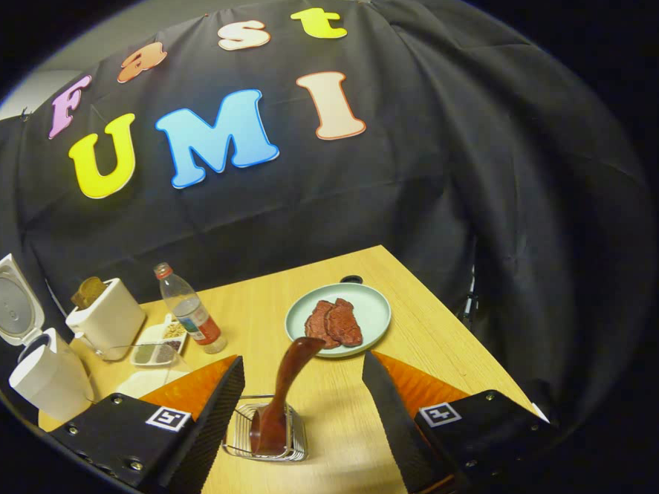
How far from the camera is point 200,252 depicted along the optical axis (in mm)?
702

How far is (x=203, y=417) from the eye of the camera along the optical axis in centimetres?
6.1

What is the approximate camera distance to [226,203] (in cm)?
67.5

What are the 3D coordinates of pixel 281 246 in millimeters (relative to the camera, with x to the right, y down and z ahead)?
(-153, -3, 753)

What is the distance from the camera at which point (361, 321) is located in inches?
16.31

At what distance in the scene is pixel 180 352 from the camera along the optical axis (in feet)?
1.30

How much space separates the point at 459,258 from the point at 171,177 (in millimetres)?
1032

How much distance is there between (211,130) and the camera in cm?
59.5

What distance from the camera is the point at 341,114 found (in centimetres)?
65.7

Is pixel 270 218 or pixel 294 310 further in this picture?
pixel 270 218

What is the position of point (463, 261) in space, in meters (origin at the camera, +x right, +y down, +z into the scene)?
(0.513, 0.057, 0.808)

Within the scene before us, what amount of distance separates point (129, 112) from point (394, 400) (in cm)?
100.9

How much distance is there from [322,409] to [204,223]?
2.177ft

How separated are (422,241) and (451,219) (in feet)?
0.46

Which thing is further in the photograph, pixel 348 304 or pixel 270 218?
pixel 270 218

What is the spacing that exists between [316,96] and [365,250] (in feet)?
1.90

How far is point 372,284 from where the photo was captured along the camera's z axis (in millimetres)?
528

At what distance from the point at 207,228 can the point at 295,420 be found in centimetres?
66.0

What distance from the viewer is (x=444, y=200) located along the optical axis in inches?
29.30

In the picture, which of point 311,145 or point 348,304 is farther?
point 311,145

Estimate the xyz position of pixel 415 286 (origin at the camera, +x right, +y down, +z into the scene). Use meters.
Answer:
(0.188, 0.094, 0.491)

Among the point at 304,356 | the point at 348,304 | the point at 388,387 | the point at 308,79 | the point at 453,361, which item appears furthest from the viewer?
the point at 308,79

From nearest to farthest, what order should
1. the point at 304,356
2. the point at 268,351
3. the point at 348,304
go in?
the point at 304,356
the point at 268,351
the point at 348,304
